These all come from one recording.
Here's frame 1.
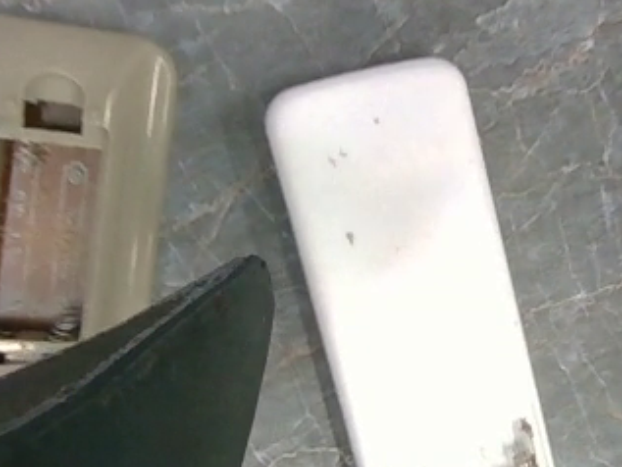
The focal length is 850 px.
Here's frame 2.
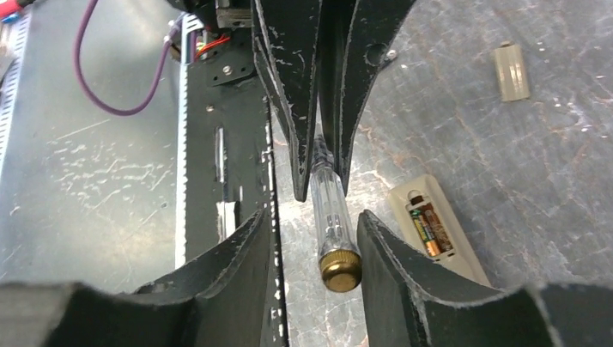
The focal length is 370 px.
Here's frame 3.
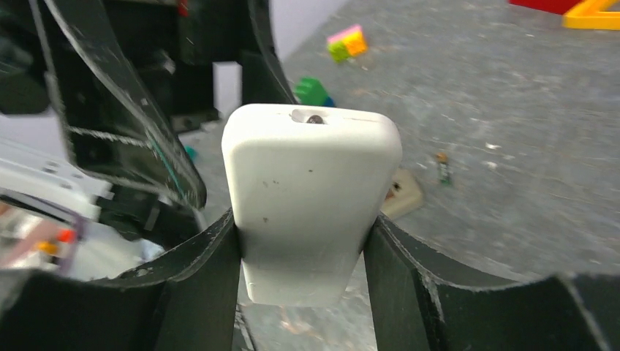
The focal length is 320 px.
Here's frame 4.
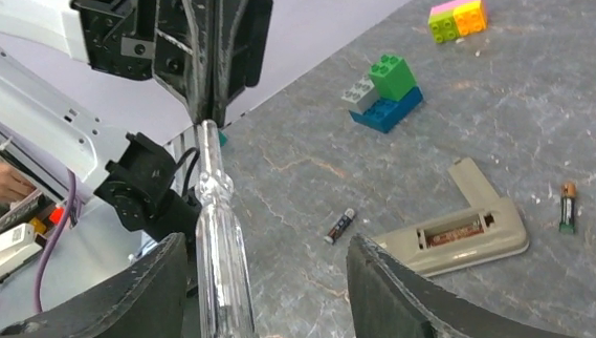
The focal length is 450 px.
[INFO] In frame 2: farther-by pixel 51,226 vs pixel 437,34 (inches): 4.9
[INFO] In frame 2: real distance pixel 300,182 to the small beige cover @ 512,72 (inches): 11.3
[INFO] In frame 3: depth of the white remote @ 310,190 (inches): 3.9
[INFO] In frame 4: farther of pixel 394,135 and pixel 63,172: pixel 63,172
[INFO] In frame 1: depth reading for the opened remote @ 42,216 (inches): 8.7
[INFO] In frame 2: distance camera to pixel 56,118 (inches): 23.0
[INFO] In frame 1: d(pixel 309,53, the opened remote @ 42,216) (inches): 3.0
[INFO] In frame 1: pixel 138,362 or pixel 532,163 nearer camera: pixel 138,362
